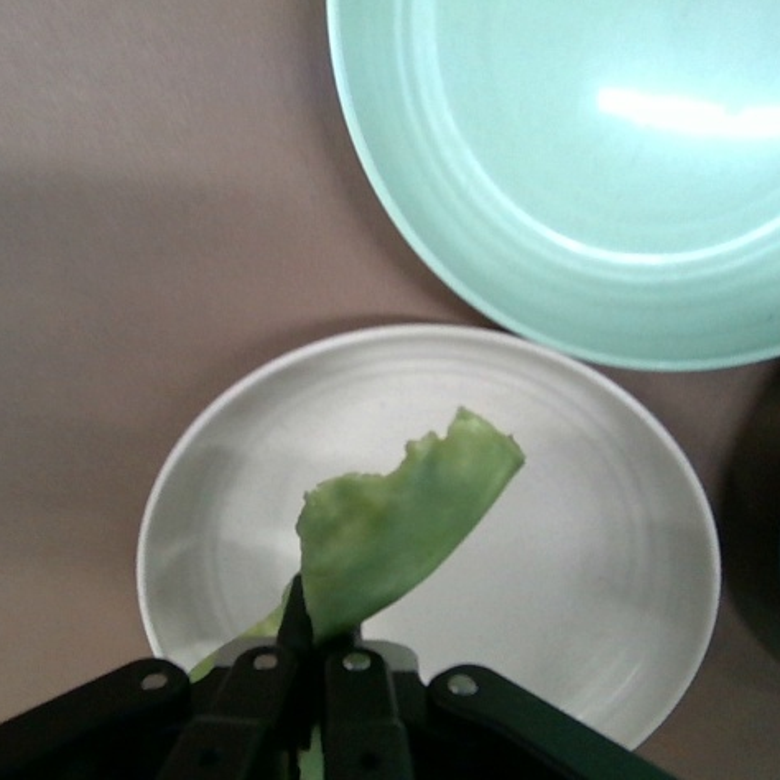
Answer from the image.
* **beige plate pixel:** (x=593, y=566)
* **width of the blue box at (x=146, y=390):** Can't see any blue box
